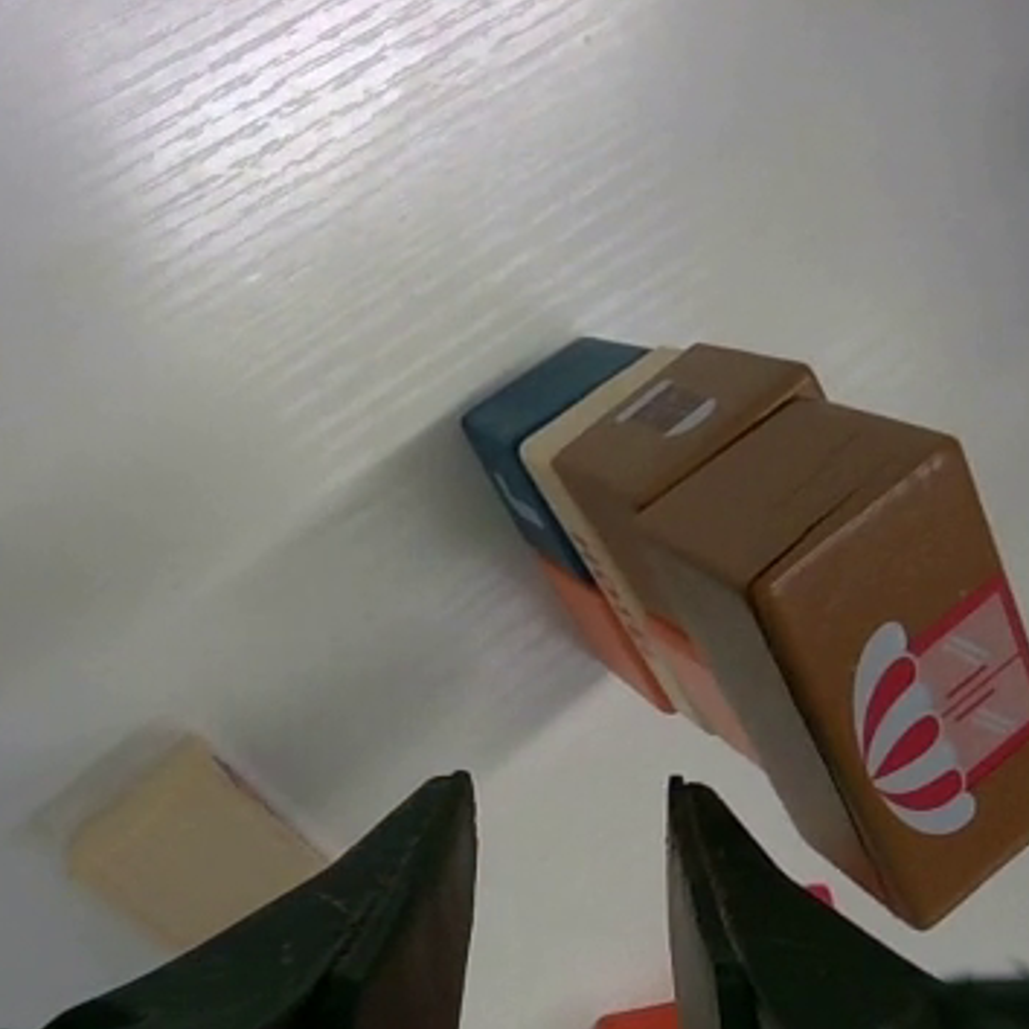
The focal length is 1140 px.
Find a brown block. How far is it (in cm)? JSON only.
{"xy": [829, 565], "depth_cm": 12.1}
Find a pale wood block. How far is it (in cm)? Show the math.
Location: (184, 850)
Edge pixels: (131, 913), (249, 789)
Size in pixels = √((249 - 131)² + (913 - 789)²) = 171 px
Real size ≈ 2.9 cm
Distance from the camera = focal length × real size / size in pixels = 1140 × 2.9 / 171 = 19.3 cm
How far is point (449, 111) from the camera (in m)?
0.187
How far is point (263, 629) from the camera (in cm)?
20.2
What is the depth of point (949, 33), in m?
0.222
